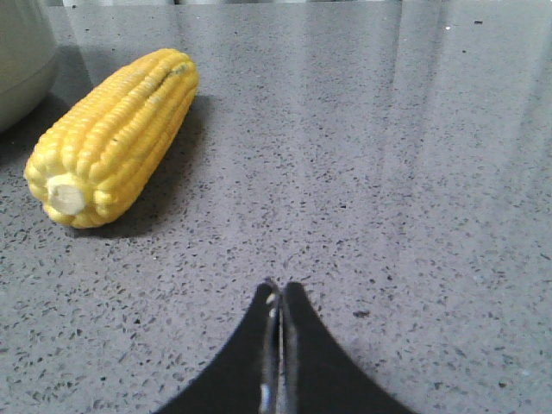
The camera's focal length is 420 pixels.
Input: The corn: how wide? Measure in inches. Just the number.
Output: 1.9
Input: How far does the camera sit from the corn? Measure in inches. Just the number.
Output: 7.3
